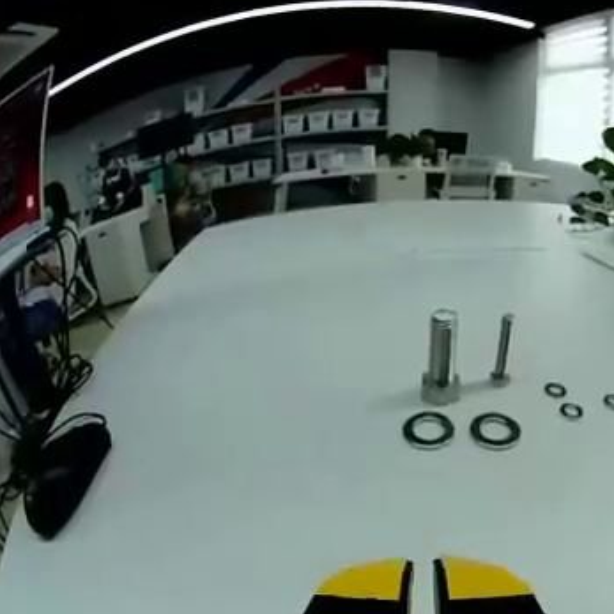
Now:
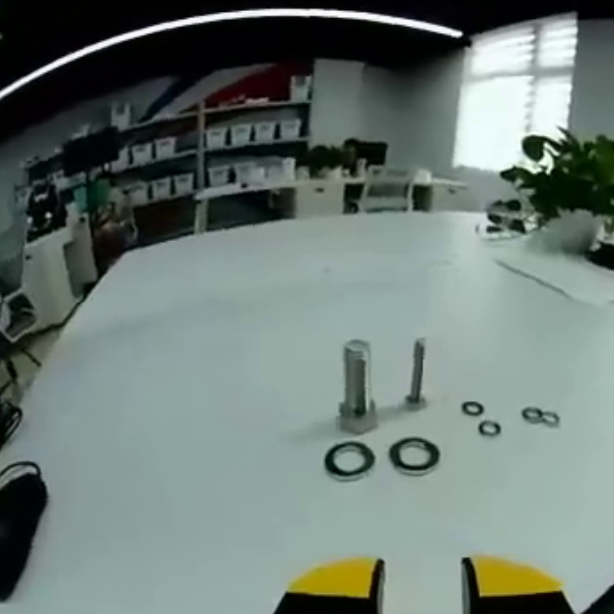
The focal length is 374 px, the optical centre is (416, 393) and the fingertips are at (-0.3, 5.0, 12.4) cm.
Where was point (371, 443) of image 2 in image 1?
[452, 415]
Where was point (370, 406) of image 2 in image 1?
[454, 378]
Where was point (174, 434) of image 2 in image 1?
[248, 396]
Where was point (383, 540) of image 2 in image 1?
[456, 516]
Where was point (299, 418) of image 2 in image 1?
[379, 389]
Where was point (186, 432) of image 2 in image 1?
[261, 395]
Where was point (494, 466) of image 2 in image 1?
[574, 449]
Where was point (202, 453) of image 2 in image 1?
[276, 415]
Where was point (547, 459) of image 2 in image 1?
out of view
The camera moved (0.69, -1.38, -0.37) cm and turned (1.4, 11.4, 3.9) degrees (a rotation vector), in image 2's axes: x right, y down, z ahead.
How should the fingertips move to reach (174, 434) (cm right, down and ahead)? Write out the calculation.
Same point in image 1: (248, 396)
Lens distortion: too large to triangulate
Depth ~ 26.7 cm
Right of the camera ~ -20.4 cm
Down from the camera ~ 3.5 cm
Offset = (right, down, depth) - fingertips = (-20.4, 3.5, 26.7) - (-0.3, 5.0, 12.4) = (-20.1, -1.5, 14.3) cm
Between the fingers? no
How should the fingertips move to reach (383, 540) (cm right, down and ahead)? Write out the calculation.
Same point in image 1: (456, 516)
Lens distortion: too large to triangulate
Depth ~ 21.2 cm
Right of the camera ~ -2.0 cm
Down from the camera ~ 8.8 cm
Offset = (right, down, depth) - fingertips = (-2.0, 8.8, 21.2) - (-0.3, 5.0, 12.4) = (-1.7, 3.8, 8.8) cm
Between the fingers? no
